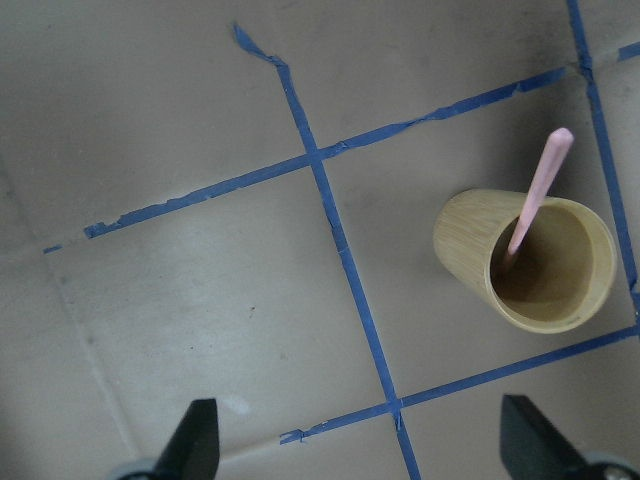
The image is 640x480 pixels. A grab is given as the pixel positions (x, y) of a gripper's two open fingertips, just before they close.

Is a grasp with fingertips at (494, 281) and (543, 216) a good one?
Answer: No

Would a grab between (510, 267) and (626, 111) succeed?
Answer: No

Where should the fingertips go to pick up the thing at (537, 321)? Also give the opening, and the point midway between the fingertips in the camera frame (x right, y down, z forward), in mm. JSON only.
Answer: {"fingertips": [[473, 302], [565, 187]], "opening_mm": 90, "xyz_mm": [120, 6, 288]}

